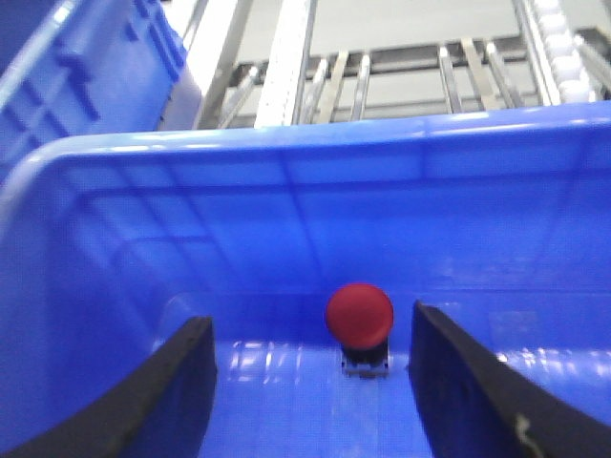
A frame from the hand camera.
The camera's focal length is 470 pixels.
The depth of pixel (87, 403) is 285 mm.
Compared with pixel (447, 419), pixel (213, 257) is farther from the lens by 232 mm.
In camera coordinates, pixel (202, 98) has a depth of 522 mm.
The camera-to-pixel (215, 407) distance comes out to 321 mm.
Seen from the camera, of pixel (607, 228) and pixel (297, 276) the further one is pixel (297, 276).
